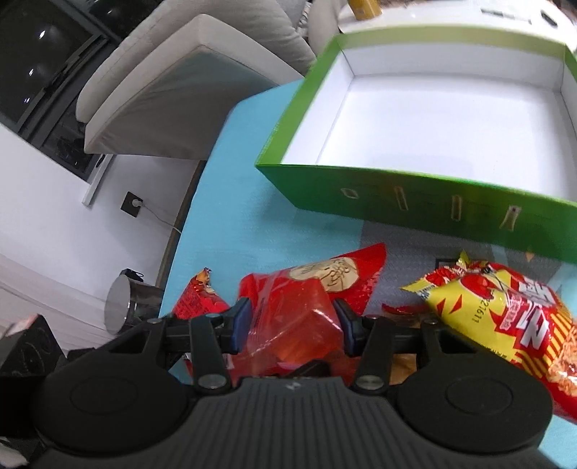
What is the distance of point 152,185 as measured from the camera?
1059 millimetres

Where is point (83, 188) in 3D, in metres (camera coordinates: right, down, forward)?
(-0.790, -0.196, 0.775)

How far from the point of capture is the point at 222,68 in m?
0.332

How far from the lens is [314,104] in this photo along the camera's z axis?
240mm

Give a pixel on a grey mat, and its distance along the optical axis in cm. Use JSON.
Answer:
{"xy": [415, 253], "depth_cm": 18.8}

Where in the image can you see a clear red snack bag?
[307,303]

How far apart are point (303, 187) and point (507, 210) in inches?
6.05

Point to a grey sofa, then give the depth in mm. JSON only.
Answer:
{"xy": [173, 83], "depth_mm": 347}

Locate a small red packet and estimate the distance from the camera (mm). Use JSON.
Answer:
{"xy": [198, 296], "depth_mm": 244}

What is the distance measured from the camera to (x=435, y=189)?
0.142 meters

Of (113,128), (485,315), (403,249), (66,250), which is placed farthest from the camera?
(66,250)

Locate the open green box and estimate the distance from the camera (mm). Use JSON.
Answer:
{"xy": [415, 202], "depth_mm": 164}

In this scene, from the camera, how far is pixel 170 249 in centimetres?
113.8

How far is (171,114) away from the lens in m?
0.463

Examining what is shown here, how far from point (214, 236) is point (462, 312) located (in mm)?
274

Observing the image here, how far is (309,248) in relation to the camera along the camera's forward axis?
0.239 metres

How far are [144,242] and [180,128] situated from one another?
2.192 feet

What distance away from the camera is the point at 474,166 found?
0.607 ft

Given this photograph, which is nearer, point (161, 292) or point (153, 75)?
point (153, 75)

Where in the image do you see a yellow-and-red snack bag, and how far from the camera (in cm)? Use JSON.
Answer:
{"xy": [505, 318], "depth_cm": 8.4}

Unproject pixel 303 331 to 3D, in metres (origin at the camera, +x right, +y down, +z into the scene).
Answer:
(0.006, 0.044, 0.124)

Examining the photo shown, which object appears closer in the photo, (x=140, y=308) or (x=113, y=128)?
(x=113, y=128)

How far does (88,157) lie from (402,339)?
121.6 cm
